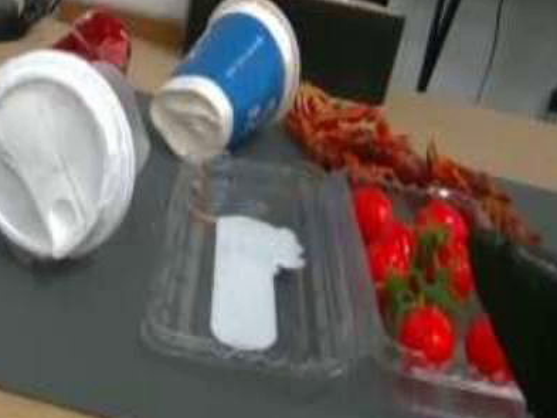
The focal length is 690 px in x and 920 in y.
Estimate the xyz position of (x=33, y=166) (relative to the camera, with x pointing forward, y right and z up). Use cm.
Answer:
(34.6, -12.8, 1.7)

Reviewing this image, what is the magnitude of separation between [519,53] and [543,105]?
0.195 meters

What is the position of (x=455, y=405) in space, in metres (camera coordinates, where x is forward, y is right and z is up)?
(0.350, 0.080, -0.070)

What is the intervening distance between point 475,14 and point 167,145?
257.3cm

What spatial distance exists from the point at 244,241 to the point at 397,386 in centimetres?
12.9

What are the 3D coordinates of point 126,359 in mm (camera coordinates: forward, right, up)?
(322, -72, -54)

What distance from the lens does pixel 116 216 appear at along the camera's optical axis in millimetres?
363

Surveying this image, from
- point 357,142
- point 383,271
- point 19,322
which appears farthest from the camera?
point 357,142

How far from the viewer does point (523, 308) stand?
118 millimetres

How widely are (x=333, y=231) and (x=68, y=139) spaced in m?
0.167

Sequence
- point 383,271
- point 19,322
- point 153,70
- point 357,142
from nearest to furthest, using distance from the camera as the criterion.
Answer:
point 19,322 < point 383,271 < point 357,142 < point 153,70

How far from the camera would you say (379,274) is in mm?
419

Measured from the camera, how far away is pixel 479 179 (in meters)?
0.568

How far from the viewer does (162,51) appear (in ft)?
2.609

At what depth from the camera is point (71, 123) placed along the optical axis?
34.7 cm

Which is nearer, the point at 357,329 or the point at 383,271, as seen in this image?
the point at 357,329

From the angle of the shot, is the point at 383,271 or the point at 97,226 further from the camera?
the point at 383,271

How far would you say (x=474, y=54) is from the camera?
298.0cm

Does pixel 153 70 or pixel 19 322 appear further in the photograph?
pixel 153 70

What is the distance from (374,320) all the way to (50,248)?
0.166m

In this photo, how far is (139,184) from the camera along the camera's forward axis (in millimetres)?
479

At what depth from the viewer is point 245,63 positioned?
21.65 inches

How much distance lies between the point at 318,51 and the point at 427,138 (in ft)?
0.432
